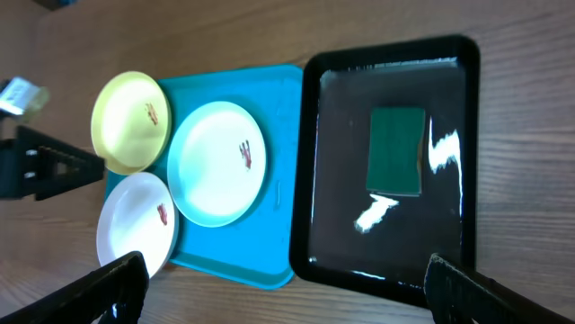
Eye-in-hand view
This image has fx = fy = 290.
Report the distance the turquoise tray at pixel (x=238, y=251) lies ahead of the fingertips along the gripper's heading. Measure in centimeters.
25.3 cm.
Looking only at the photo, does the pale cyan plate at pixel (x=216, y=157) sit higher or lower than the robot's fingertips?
Higher.
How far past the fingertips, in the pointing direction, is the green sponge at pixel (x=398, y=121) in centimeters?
22.8 cm.
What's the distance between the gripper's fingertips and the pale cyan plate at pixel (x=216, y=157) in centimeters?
37.5 cm.
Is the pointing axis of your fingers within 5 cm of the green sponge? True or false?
False.
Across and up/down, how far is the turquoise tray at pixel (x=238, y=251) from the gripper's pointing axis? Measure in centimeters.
6.8 cm left / 21.9 cm down.
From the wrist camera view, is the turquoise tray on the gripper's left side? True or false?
True.
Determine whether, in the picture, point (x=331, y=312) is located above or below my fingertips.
Below.
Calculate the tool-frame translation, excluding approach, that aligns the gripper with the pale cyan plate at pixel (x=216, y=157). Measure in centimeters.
10.8 cm left / 11.1 cm down.
